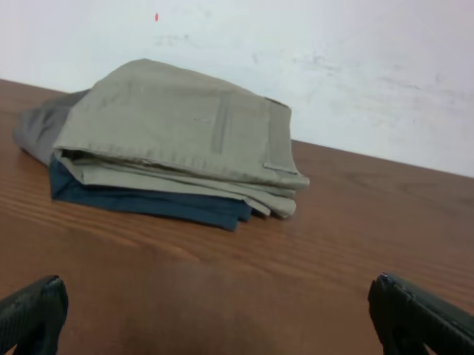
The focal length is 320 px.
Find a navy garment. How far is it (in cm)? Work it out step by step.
Position in the image: (207, 210)
Endpoints: (50, 177), (237, 221)
Size in pixels = sqrt((237 - 50)^2 + (221 - 177)^2) = 192 px
True size ≈ 21.6 cm
Distance from the camera = focal length * true size / size in pixels = 320 * 21.6 / 192 = 36.0 cm
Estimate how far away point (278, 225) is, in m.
0.39
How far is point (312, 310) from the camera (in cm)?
29.4
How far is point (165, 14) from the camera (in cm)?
52.2
